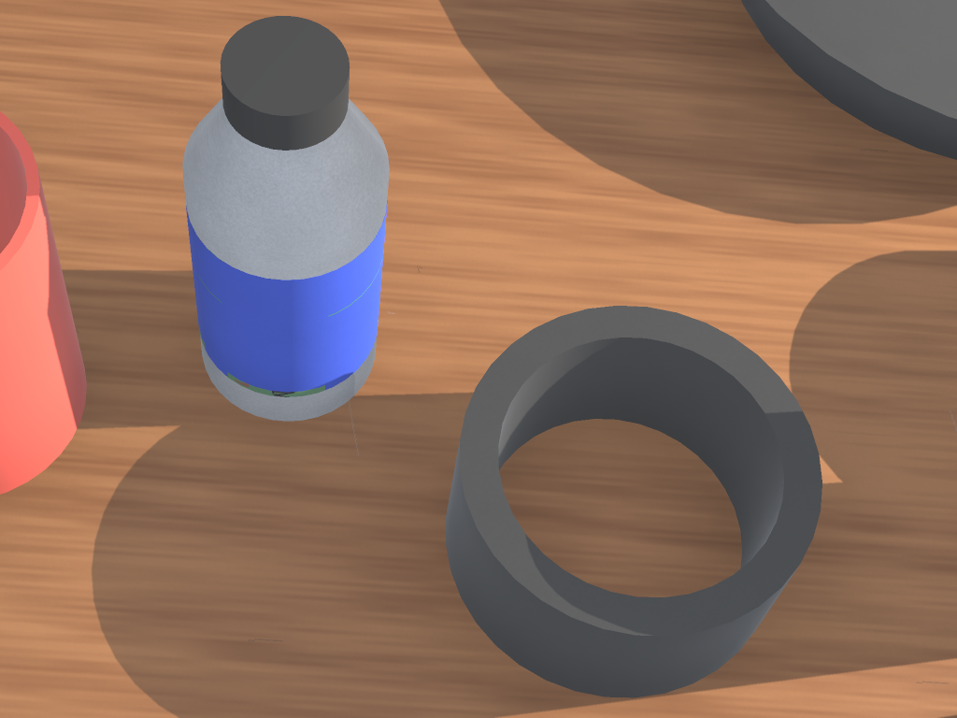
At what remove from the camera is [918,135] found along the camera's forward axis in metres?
0.54

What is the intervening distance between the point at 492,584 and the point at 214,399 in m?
0.11

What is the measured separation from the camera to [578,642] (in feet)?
1.38

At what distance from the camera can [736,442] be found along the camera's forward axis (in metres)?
0.46

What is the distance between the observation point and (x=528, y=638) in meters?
0.43

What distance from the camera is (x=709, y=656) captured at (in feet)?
1.42

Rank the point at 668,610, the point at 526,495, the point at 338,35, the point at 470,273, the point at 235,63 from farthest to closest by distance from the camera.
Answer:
the point at 338,35 > the point at 470,273 > the point at 526,495 > the point at 668,610 > the point at 235,63

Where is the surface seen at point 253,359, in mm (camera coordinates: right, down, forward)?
(-62, 0, 451)

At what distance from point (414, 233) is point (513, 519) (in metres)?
0.13

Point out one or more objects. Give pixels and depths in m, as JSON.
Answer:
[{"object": "bottle", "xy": [286, 223], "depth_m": 0.399}]

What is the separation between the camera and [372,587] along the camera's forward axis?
45.7cm

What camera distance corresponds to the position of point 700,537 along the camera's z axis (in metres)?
0.47

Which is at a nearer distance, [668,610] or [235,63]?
[235,63]

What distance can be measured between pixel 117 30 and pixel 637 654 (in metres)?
0.28

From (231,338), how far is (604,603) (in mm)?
125

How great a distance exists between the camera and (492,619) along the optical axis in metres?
0.44

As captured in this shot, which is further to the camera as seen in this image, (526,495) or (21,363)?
(526,495)

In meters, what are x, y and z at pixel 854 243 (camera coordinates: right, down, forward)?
(0.122, -0.037, 0.532)
